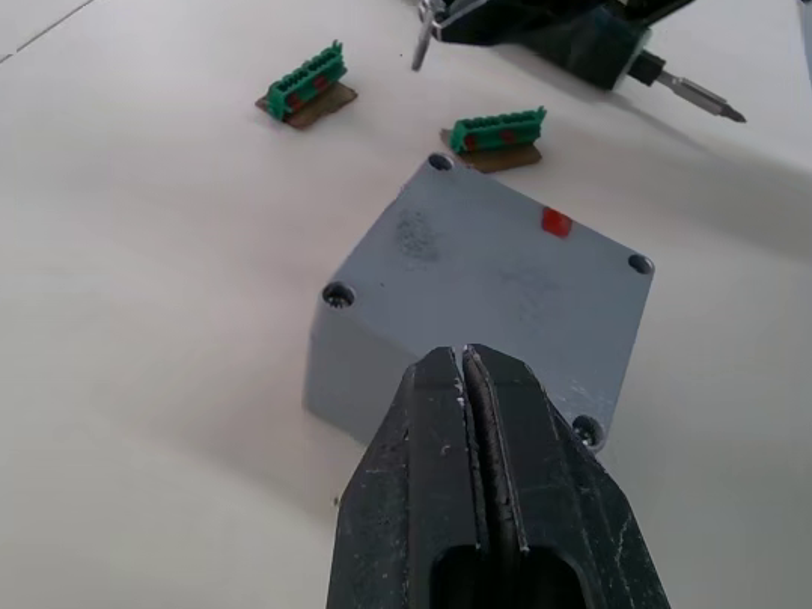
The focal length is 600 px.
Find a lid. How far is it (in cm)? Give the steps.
Location: (500, 258)
Edges: (370, 227), (629, 354)
Span in the image = sqrt((629 - 370)^2 + (354 - 227)^2) = 288 px
Physical span ≈ 7.3 cm
Distance from the camera = focal length * physical span / span in the image = 600 * 7.3 / 288 = 15.2 cm
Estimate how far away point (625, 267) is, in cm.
16.7
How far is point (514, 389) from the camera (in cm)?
7.5
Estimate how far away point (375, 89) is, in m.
0.277
